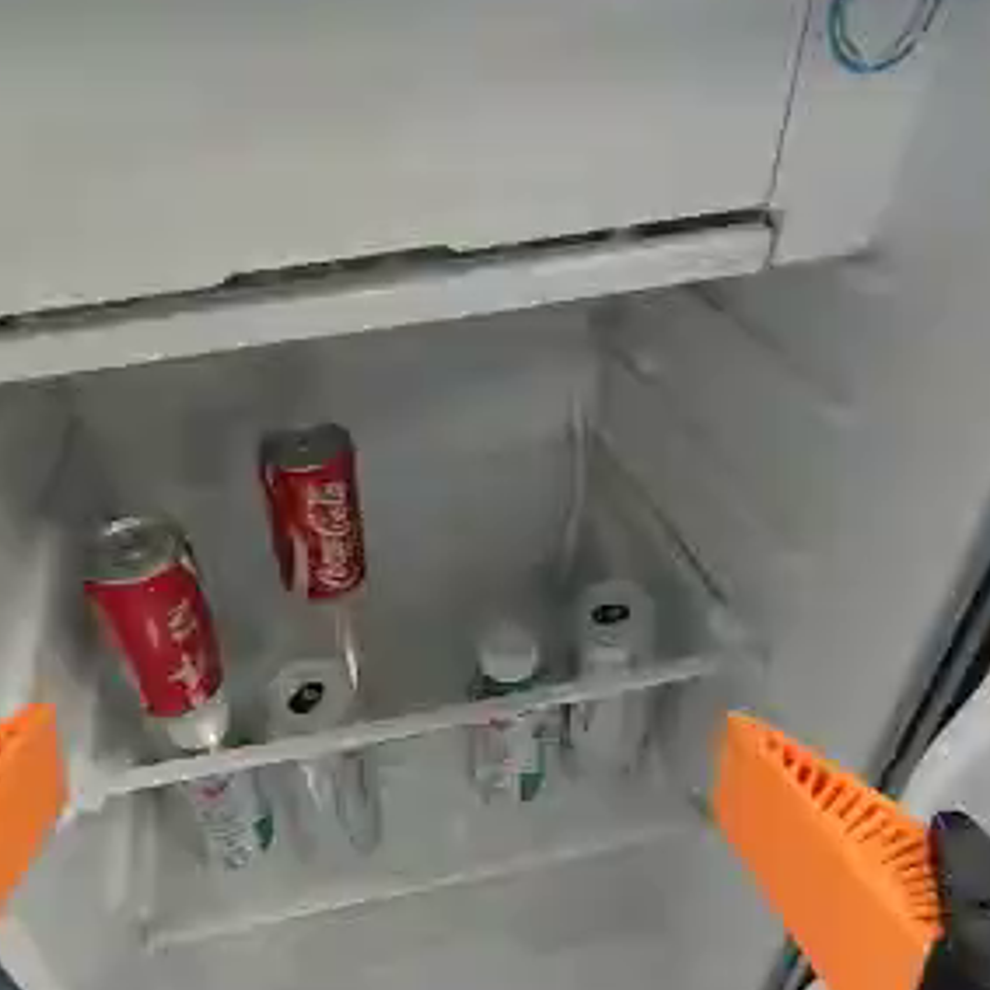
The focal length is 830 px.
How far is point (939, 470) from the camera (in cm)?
32.2
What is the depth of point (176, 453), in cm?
62.8
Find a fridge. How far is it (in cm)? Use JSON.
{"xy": [708, 159], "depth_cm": 29.6}
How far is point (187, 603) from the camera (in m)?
0.44
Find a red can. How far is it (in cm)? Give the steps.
Position in the image: (313, 505)
Opposite edges: (304, 430), (320, 600)
Span in pixels = √((320 − 304)² + (600 − 430)²) = 171 px
True span ≈ 10.9 cm
Distance from the camera = focal length × true span ÷ span in pixels = 830 × 10.9 ÷ 171 = 52.9 cm
